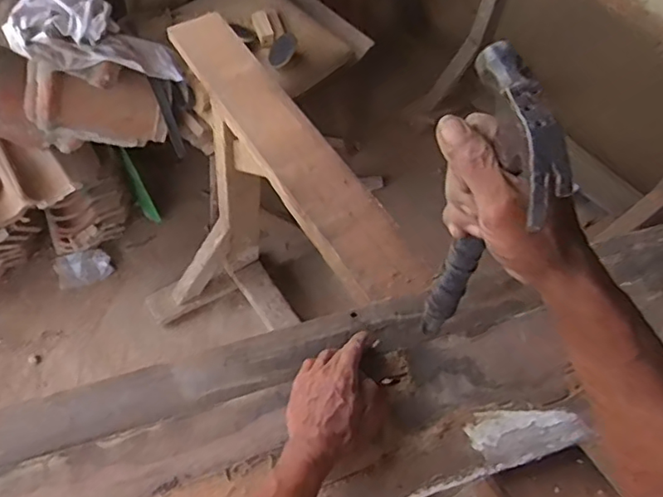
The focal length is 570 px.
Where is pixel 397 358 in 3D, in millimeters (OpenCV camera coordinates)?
(80, 137, 716)

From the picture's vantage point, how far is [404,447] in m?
0.680

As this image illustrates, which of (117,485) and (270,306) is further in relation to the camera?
(270,306)

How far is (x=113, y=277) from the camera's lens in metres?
1.620

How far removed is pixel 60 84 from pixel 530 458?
1147mm

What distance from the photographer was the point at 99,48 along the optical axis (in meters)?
1.211

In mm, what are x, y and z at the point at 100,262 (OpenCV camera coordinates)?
(-678, 42, 1625)

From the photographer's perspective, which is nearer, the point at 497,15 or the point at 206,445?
the point at 206,445

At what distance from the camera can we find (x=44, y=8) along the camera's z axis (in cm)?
113.5

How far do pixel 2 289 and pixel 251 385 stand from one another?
4.088 feet

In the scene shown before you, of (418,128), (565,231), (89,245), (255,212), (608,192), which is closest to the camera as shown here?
(565,231)

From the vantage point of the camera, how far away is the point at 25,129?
1.324 metres

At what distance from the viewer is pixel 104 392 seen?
2.193 ft

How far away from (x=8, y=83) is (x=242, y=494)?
3.592ft

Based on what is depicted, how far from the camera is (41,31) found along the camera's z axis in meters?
1.119

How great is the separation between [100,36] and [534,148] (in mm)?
1137

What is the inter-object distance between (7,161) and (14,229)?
0.176m

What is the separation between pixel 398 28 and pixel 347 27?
0.422m

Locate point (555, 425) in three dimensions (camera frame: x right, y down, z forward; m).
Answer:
(0.267, 0.212, 0.707)

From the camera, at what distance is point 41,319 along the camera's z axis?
155.3 cm

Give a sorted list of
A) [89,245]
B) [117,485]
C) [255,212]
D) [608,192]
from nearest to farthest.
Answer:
[117,485]
[255,212]
[89,245]
[608,192]

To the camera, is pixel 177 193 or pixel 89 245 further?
pixel 177 193

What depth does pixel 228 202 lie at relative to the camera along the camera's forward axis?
51.45 inches
